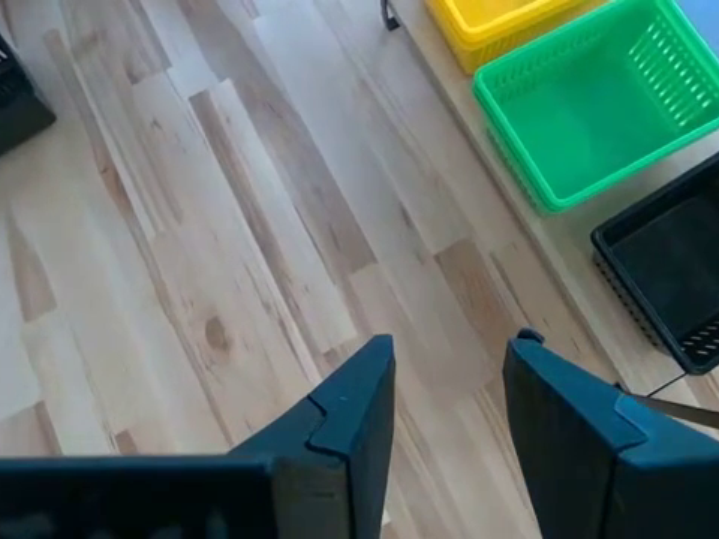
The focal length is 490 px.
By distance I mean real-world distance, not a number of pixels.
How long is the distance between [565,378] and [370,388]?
0.108ft

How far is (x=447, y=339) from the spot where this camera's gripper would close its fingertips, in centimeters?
31.0

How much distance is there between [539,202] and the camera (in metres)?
0.32

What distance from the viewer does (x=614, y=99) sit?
0.38m

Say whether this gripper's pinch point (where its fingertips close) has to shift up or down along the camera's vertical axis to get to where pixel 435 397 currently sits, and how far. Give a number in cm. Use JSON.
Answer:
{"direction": "down", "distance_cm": 8.8}

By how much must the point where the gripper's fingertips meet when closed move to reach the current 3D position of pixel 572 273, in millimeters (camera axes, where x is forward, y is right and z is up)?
(264, 149, 16)

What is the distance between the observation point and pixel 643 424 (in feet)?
0.20

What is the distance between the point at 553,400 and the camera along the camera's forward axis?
0.07 m

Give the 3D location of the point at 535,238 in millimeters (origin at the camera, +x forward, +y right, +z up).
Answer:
(383, 144, 25)

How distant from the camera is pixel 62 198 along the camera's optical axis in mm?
478

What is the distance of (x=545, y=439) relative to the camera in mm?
78

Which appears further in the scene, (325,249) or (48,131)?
(48,131)

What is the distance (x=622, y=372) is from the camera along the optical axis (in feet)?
1.14

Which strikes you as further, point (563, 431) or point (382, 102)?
point (382, 102)

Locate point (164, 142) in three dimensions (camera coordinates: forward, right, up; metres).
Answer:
(0.478, -0.184, 0.120)

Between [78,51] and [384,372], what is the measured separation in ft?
1.85

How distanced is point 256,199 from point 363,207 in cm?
9.8

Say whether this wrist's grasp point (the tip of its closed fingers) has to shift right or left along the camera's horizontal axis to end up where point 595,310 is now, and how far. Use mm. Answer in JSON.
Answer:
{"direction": "right", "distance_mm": 163}

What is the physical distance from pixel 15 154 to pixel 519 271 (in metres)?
0.49

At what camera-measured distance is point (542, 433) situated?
0.08 metres

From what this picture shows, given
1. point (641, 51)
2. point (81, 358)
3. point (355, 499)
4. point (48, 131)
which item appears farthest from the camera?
point (48, 131)

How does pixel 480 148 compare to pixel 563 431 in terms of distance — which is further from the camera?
pixel 480 148

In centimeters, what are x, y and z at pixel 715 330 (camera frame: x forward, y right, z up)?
(32.0, 25.3, -4.3)

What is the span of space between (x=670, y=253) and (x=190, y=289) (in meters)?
0.40

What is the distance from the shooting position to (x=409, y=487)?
389mm

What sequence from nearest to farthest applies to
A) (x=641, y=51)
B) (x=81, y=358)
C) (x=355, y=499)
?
(x=355, y=499) → (x=641, y=51) → (x=81, y=358)

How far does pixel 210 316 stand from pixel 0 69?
0.32m
